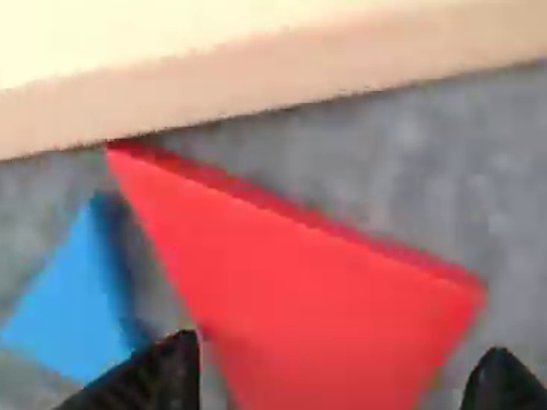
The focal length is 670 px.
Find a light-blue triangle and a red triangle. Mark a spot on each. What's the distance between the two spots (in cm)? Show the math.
Light-blue triangle: at (72, 324), depth ≈ 12.7 cm
Red triangle: at (331, 327), depth ≈ 12.2 cm
Difference across the image ≈ 4.8 cm
Depth difference = 12.7 − 12.2 = 0.5 cm
Straight-line distance = √(difference across the image² + depth difference²) = √(4.8² + 0.5²) = 4.8 cm
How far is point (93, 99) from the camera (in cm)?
10.9
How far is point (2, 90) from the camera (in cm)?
11.3
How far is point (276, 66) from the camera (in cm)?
10.6
